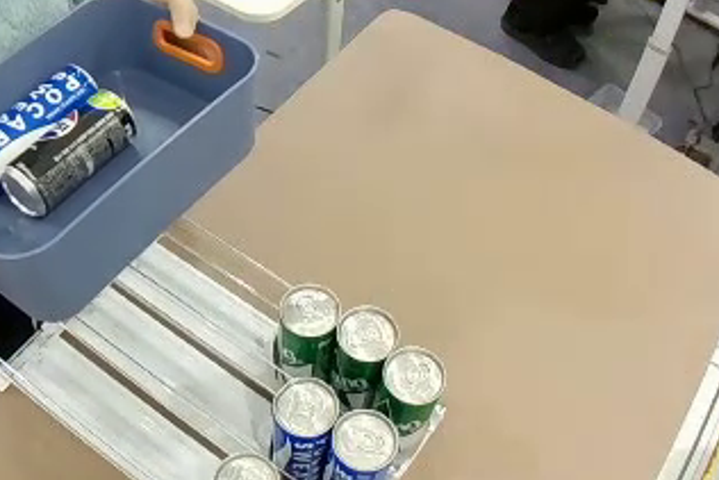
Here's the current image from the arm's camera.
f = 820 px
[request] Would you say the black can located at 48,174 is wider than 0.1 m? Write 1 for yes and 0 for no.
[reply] 0
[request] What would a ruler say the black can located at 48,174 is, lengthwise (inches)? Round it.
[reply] Roughly 5 in at its longest.
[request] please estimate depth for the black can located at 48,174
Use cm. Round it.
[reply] Somewhere near 64 cm.
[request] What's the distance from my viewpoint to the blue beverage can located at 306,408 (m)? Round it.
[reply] I'd say 0.63 m.
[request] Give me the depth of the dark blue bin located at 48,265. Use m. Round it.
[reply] About 0.56 m from the camera.
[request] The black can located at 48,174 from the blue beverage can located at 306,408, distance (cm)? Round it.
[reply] Roughly 28 cm in a straight line.
